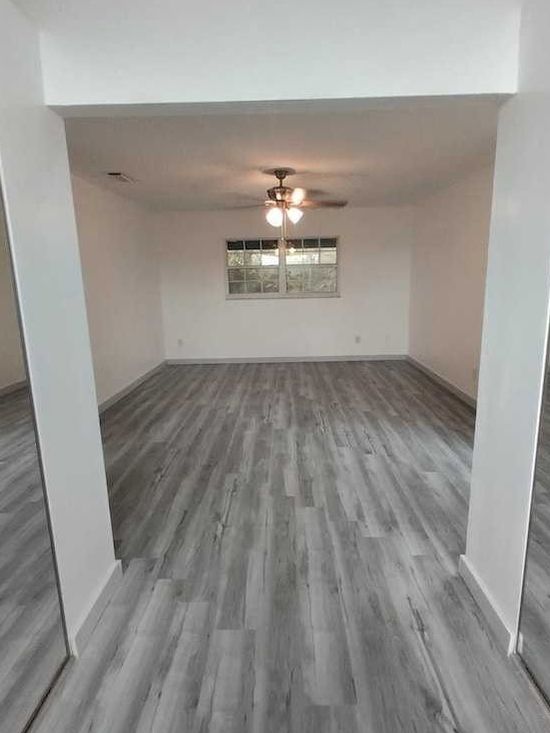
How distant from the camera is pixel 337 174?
12.8ft

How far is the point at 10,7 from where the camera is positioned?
3.92ft

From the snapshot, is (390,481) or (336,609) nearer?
(336,609)

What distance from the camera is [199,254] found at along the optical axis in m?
6.33

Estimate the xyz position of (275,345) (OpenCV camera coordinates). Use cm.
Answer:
(1, -35, 655)

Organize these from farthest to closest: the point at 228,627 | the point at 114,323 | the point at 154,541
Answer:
the point at 114,323, the point at 154,541, the point at 228,627

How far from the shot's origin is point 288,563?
77.3 inches

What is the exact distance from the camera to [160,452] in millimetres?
3296

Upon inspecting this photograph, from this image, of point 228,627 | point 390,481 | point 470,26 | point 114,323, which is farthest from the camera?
point 114,323

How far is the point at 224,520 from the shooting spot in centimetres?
235

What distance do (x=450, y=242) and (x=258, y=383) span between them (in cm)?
298

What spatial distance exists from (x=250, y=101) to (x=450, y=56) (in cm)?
68

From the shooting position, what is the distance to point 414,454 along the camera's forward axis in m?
3.12

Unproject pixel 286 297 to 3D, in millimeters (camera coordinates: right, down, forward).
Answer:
(205, -1121, 6386)

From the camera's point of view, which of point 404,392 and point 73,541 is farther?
point 404,392

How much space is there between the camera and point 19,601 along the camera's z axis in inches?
64.1

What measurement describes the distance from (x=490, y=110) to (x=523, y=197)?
4.92 feet

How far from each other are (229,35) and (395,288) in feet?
17.8

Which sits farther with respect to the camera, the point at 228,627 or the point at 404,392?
the point at 404,392

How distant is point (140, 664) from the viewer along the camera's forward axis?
149 centimetres

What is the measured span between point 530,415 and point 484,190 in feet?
10.9

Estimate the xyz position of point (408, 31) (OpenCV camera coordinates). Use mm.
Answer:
(441, -1102, 1258)

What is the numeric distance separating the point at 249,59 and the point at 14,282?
104cm
